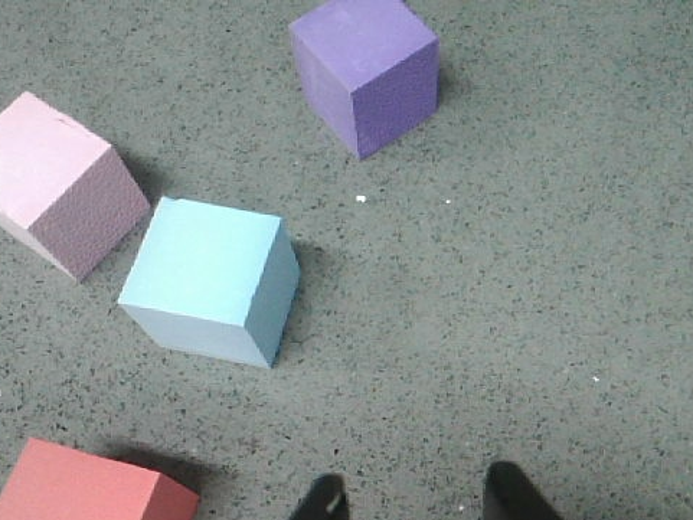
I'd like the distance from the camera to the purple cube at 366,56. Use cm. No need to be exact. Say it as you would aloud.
Thirty-eight centimetres.
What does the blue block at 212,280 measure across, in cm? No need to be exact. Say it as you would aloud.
Eight centimetres.
